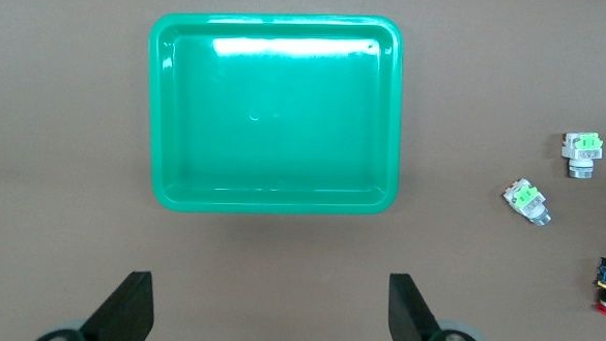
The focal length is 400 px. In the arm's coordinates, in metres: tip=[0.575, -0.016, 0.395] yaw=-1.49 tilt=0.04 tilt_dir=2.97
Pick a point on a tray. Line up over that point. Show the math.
Tray: pixel (277, 107)
Spot straight below the gripper: (293, 138)
Gap right in the picture ≈ -0.022 m
Gap up in the picture ≈ 0.044 m
Picture right, in the arm's axes = (cos(yaw), sin(yaw)) = (cos(-1.49), sin(-1.49)) = (0.081, -0.997)
Picture up, in the arm's axes = (-sin(yaw), cos(yaw)) = (0.997, 0.081)
Move = gap right × picture right + gap up × picture up = -0.022 × (0.081, -0.997) + 0.044 × (0.997, 0.081) = (0.042, 0.025) m
Target = tip + move = (0.575, -0.016) + (0.042, 0.025) = (0.617, 0.009) m
Length of the move = √(0.042² + 0.025²) = 0.049 m
Lined up before moving (within 0.02 m)? 0.049 ≥ 0.02, so no
